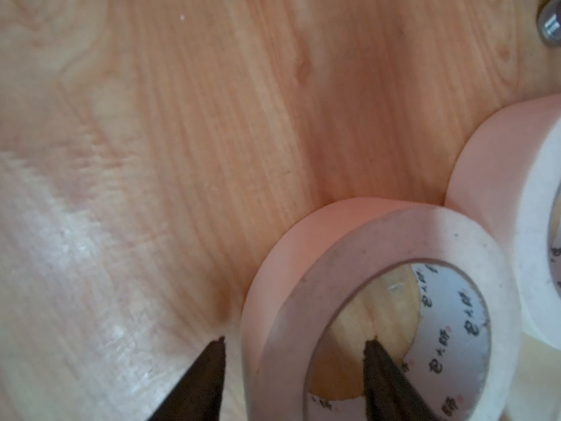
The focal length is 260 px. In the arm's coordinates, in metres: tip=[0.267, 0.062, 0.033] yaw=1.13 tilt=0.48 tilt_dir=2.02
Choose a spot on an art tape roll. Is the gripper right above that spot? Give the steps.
Art tape roll: pixel (361, 236)
Going straight down, the gripper lands at: (291, 352)
Offset right in the picture ≈ 0.017 m
Offset up in the picture ≈ 0.043 m
Picture right, in the arm's axes = (cos(yaw), sin(yaw)) = (cos(1.13), sin(1.13)) = (0.427, 0.904)
Picture up, in the arm's axes = (-sin(yaw), cos(yaw)) = (-0.904, 0.427)
Move = offset right × picture right + offset up × picture up = 0.017 × (0.427, 0.904) + 0.043 × (-0.904, 0.427) = (-0.032, 0.034) m
Target = tip + move = (0.267, 0.062) + (-0.032, 0.034) = (0.235, 0.096) m
Distance to move = √((-0.032)² + 0.034²) = 0.047 m
Lined up (within 0.02 m)? 0.047 ≥ 0.02, so no
